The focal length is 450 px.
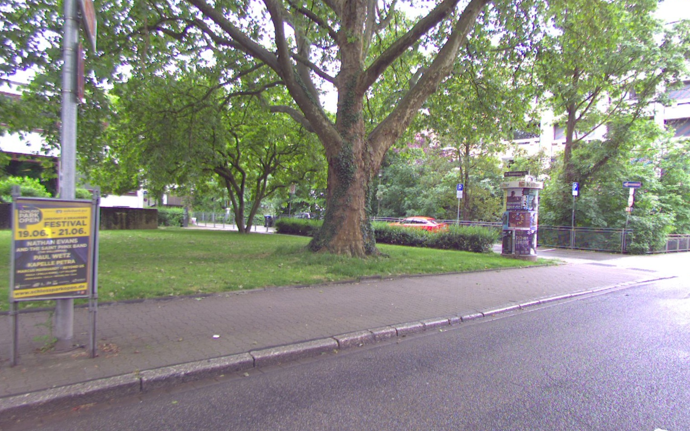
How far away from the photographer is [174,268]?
946 cm

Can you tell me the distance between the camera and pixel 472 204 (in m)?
33.7

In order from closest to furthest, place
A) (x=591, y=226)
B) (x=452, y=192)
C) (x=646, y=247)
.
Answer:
(x=646, y=247)
(x=591, y=226)
(x=452, y=192)

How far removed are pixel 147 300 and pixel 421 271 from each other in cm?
666

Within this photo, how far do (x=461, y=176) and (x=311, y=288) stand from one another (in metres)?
25.7

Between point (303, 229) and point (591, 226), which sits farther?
point (303, 229)

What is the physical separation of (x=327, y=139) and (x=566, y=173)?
19241 millimetres

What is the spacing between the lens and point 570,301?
9352mm

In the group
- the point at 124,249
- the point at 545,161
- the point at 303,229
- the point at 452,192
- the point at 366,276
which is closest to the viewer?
the point at 366,276

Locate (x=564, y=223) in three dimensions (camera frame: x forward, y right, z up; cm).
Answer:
(2562, 1223, -43)

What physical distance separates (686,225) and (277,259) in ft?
95.8

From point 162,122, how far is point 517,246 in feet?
45.3

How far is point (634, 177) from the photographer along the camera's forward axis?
25.2 meters

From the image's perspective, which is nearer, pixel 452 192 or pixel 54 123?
pixel 54 123

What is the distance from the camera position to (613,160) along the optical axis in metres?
24.8

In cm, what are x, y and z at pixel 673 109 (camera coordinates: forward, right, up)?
(4006, 2845, 879)

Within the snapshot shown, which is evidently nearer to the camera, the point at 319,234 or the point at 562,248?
the point at 319,234

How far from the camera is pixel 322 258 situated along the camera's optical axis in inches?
440

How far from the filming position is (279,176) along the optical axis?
3168 centimetres

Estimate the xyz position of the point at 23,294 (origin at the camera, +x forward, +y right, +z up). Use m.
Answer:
(4.15, -2.99, -0.71)

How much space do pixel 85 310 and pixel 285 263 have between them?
5055 millimetres

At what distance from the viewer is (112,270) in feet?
29.0

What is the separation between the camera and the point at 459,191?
29.3 meters
